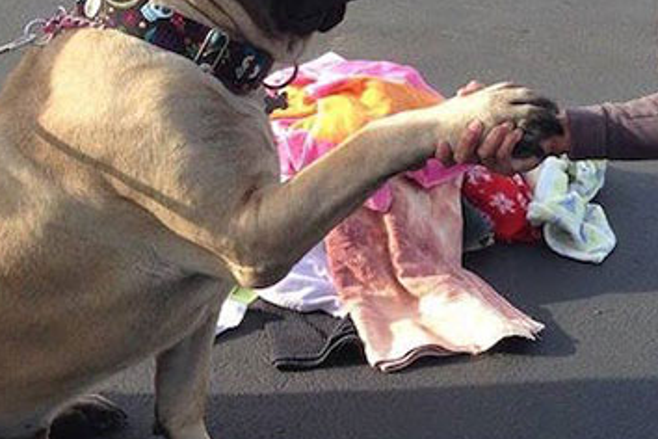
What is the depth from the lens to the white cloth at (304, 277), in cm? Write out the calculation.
Edges: (258, 296), (339, 297)
Real size parallel to the image plane ≈ 26.8 cm
Apparent size = √((339 − 258)² + (297 − 296)²) = 81 px
Focal length ≈ 1220 px
Distance from the camera = focal length × real size / apparent size = 1220 × 26.8 / 81 = 403.7 cm
